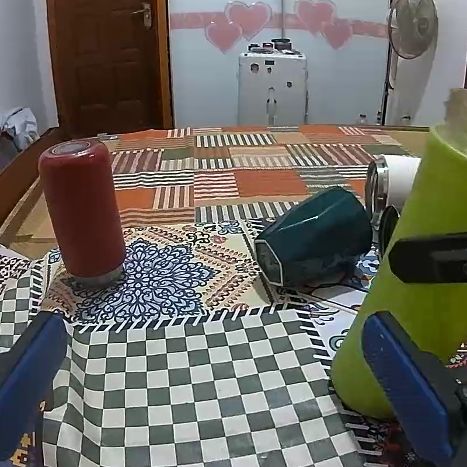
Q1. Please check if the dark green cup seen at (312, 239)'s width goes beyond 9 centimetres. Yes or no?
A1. No.

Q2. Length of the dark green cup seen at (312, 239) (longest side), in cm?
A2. 10.2

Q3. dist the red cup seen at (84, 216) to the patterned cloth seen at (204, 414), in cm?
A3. 17.3

